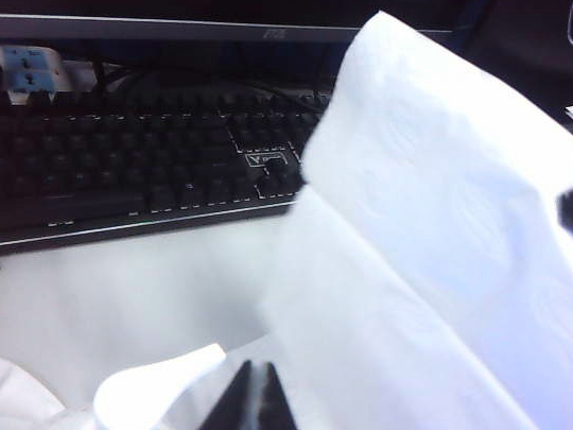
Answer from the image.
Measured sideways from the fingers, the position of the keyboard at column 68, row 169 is seventeen centimetres left.
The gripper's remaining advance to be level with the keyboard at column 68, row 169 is twenty-five centimetres.
